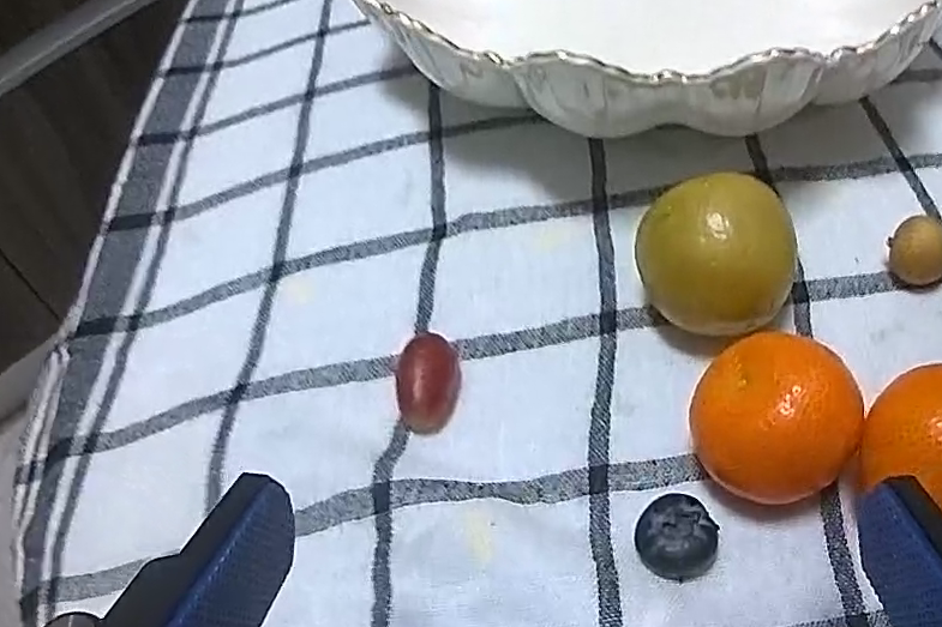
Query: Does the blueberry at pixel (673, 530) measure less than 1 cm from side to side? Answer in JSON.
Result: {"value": false}
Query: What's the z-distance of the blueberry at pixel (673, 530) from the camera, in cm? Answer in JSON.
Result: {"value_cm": 17.6}
